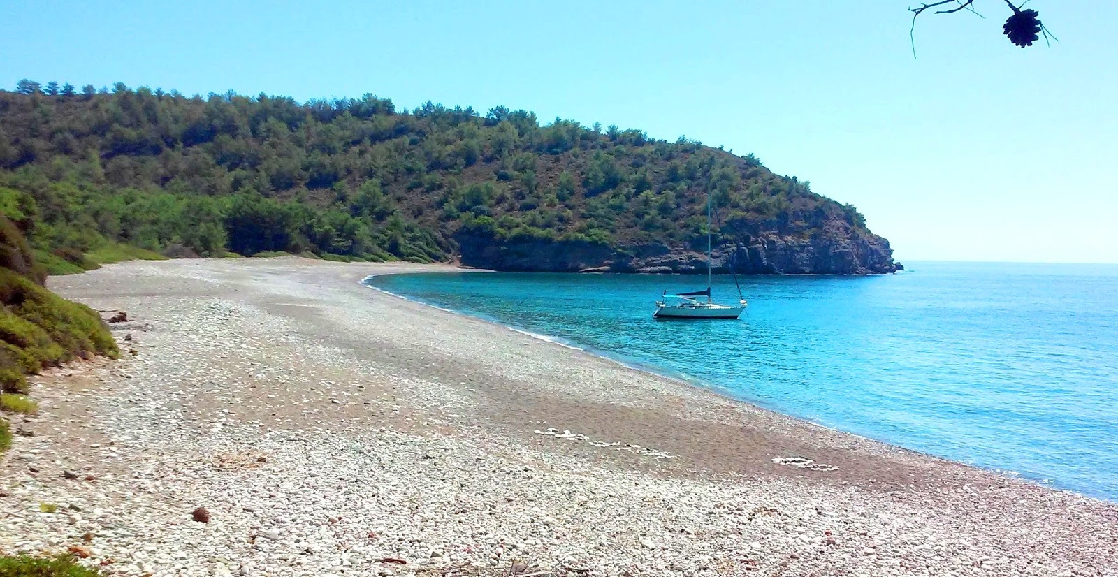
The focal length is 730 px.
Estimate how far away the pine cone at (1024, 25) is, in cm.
359.8
